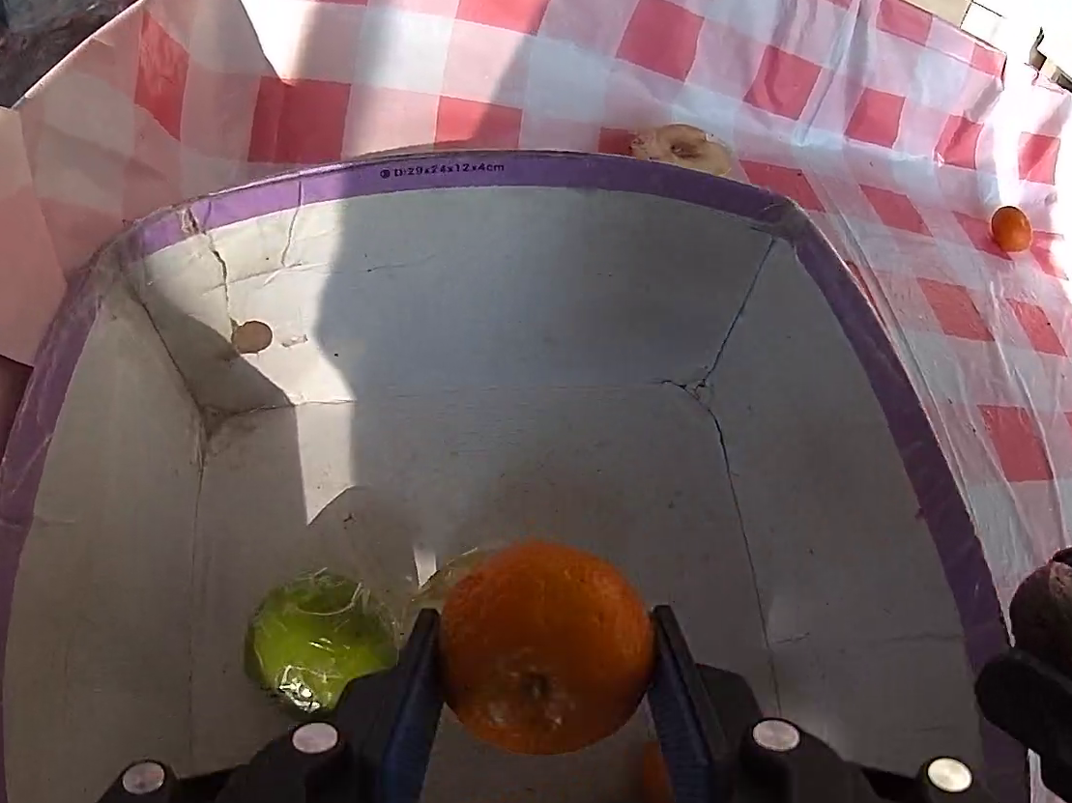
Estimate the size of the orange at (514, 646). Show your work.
Real size ≈ 3.8 cm
Opposite edges: (441, 646), (652, 646)
Size in pixels = 652 - 441 = 211 px
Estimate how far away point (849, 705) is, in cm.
18.2
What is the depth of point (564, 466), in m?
0.258
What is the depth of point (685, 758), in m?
0.081
